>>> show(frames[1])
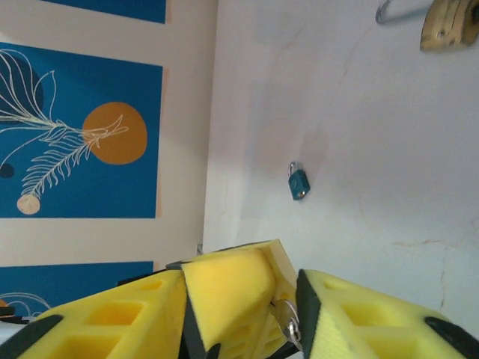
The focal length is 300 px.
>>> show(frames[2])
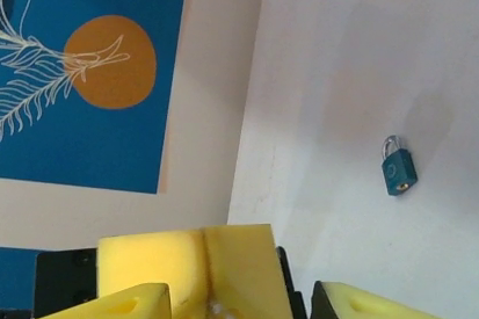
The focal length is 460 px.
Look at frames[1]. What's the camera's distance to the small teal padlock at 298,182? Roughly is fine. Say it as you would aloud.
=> three hundred ten millimetres
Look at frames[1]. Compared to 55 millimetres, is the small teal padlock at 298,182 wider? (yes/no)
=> no
